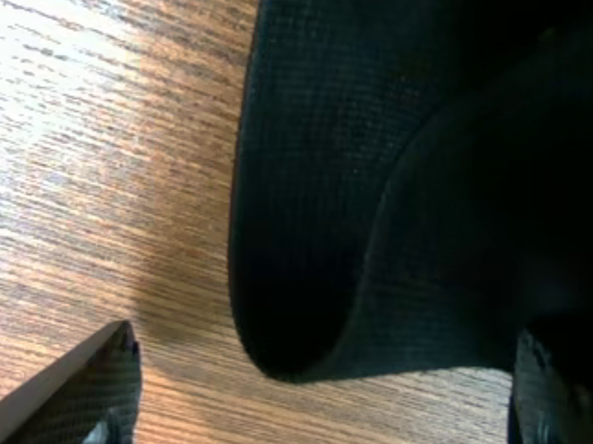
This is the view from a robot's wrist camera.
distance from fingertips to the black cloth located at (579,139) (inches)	2.0
